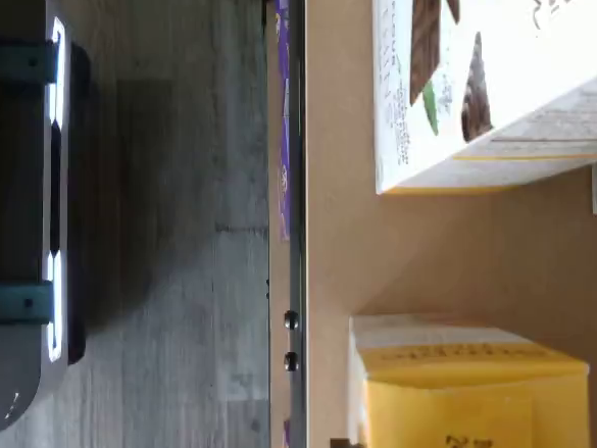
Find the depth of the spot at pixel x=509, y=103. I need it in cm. 12.0 cm.
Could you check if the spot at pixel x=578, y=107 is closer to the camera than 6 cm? No.
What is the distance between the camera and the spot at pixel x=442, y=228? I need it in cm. 25.8 cm.
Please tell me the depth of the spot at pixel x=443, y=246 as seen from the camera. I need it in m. 0.257 m.
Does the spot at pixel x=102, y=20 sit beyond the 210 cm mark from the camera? No.
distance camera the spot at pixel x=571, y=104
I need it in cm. 10.8 cm.
